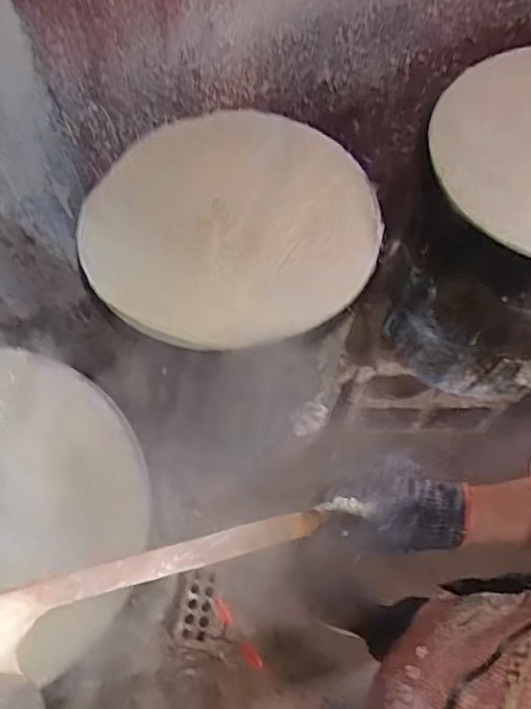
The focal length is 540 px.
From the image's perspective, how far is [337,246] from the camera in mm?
741

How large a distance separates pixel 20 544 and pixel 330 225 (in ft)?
1.78

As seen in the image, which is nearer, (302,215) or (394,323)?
(302,215)

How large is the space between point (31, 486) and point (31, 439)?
5.2cm

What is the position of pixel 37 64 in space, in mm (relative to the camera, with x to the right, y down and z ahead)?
(-381, -462, 949)

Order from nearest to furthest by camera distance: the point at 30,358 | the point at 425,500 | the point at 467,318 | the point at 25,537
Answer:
the point at 425,500 → the point at 25,537 → the point at 30,358 → the point at 467,318

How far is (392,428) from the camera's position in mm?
1497

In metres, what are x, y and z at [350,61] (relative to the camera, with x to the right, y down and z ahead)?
(0.157, -0.562, 1.215)

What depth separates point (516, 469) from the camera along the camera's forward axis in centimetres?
147.7

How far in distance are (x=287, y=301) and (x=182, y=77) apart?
0.61m

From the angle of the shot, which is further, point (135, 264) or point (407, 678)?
point (135, 264)

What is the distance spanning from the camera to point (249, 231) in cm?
72.9

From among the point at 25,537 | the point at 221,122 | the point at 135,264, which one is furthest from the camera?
the point at 221,122

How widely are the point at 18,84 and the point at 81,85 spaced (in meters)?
0.10

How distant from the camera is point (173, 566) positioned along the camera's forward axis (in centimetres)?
42.8

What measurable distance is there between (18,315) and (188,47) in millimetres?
775

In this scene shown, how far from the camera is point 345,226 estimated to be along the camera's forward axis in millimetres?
754

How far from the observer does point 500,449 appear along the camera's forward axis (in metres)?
1.47

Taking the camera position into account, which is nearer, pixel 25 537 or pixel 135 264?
pixel 25 537

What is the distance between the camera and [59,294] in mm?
1430

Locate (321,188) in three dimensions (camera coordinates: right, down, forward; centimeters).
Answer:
(6.8, -20.9, 77.8)

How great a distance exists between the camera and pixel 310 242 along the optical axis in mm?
739

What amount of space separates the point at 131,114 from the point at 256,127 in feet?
1.29
